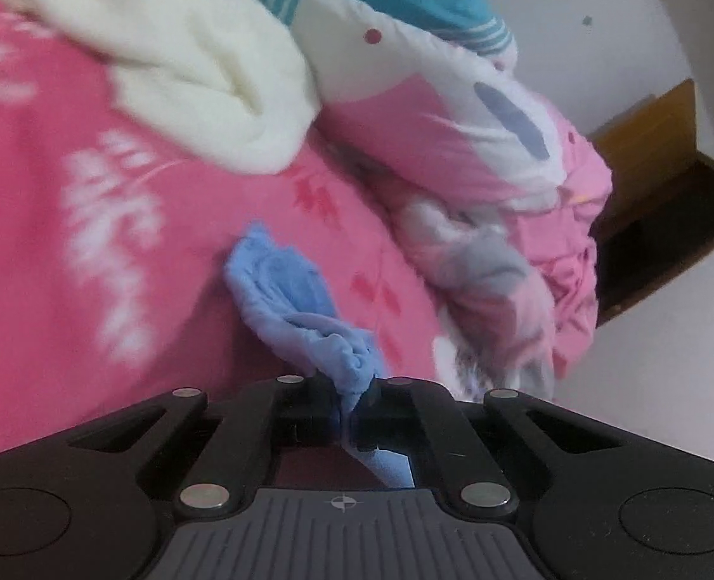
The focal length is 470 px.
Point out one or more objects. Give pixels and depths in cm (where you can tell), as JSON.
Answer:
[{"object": "cream knitted garment", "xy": [167, 40], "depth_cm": 33.4}, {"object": "light blue garment", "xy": [290, 303]}]

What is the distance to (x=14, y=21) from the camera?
0.720 ft

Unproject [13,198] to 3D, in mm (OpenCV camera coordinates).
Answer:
(-163, -40, 179)

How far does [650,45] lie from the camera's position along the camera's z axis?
2.186m

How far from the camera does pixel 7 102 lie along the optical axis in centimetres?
19.2

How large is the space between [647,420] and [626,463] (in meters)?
2.092

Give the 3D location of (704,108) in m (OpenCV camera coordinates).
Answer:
(2.294, -1.114, 2.319)

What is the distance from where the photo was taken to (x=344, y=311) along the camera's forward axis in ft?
1.562

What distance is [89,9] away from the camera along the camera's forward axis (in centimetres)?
27.0

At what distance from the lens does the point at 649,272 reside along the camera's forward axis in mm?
2294

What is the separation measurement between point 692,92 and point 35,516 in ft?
9.765

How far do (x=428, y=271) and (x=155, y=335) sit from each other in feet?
1.809

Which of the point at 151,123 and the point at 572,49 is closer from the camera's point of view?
the point at 151,123

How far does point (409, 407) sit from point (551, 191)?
0.810 m

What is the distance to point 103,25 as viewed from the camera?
280 mm

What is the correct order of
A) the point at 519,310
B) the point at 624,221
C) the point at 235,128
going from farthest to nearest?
1. the point at 624,221
2. the point at 519,310
3. the point at 235,128

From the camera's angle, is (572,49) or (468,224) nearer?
(468,224)

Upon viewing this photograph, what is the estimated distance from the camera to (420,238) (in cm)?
72.7
